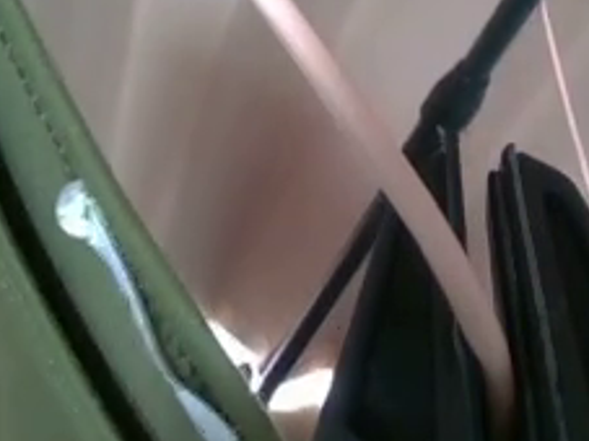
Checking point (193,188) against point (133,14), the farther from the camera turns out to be point (193,188).
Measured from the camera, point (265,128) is 0.856 metres away.
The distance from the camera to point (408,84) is 0.772 metres.
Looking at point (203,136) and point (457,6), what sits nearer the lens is point (457,6).
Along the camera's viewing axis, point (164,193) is 0.985 metres out.
